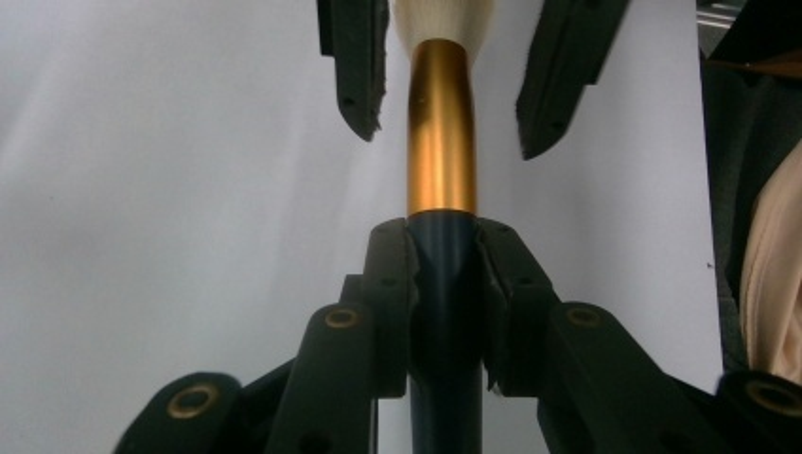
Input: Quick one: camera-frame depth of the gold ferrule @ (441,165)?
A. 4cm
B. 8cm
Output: B. 8cm
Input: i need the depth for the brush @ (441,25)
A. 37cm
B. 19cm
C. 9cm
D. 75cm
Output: C. 9cm
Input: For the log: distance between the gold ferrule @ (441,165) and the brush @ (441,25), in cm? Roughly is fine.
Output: 3cm
